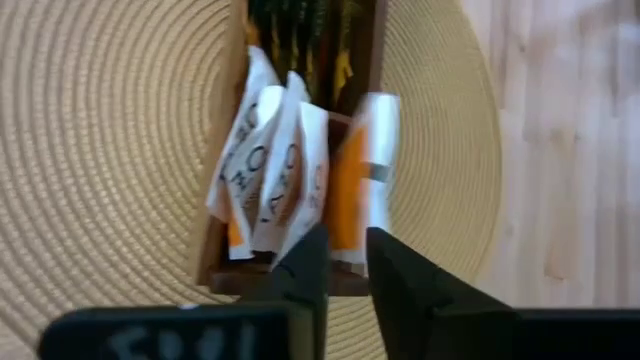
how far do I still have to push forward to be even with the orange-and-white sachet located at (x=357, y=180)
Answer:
1.7 centimeters
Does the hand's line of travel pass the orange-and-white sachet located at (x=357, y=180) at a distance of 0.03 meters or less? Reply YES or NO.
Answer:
YES
